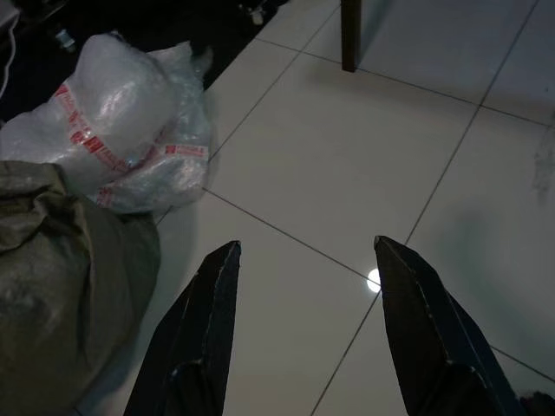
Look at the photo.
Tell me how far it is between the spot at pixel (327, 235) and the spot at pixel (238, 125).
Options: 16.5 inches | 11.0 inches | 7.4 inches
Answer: 16.5 inches
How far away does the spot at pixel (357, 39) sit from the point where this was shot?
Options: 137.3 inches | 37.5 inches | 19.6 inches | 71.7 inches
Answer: 37.5 inches
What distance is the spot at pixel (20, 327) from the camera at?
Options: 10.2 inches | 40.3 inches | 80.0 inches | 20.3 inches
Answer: 20.3 inches
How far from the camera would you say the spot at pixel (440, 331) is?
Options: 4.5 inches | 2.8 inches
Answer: 2.8 inches
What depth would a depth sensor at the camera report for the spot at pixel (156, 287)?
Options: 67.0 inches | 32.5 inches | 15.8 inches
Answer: 32.5 inches
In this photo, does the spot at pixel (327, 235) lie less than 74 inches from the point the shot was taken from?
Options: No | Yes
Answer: Yes
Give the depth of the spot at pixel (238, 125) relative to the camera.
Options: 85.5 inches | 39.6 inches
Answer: 39.6 inches
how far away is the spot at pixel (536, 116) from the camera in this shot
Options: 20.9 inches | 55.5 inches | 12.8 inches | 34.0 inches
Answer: 34.0 inches
